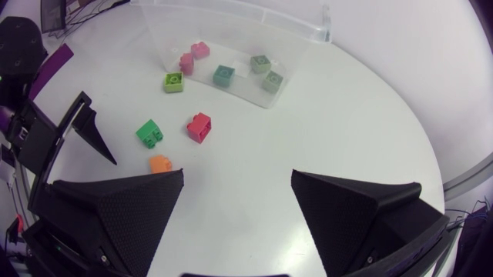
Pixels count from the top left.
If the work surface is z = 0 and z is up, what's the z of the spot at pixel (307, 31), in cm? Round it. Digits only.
17
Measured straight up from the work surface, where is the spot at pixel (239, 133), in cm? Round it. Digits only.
0
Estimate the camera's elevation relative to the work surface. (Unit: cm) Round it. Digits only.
24
